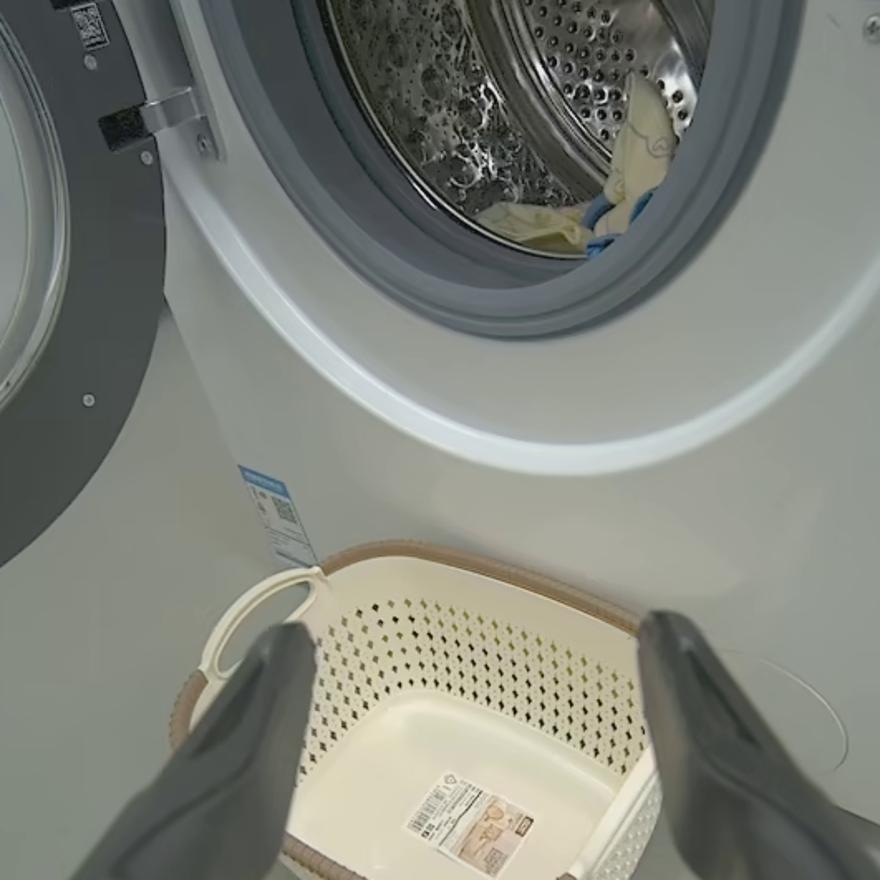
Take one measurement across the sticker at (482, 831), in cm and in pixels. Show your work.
Real span ≈ 7.2 cm
Endpoints: (428, 796), (514, 852)
Span in the image = sqrt((514 - 428)^2 + (852 - 796)^2) = 103 px
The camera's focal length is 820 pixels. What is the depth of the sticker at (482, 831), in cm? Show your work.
Depth = focal length * real span / span in the image = 820 * 7.2 / 103 = 57.3 cm
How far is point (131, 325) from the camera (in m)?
0.518
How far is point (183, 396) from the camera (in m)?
1.138
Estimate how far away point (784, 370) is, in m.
0.355
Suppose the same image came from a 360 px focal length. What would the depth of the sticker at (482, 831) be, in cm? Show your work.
Depth = focal length * real span / span in the image = 360 * 7.2 / 103 = 25.2 cm
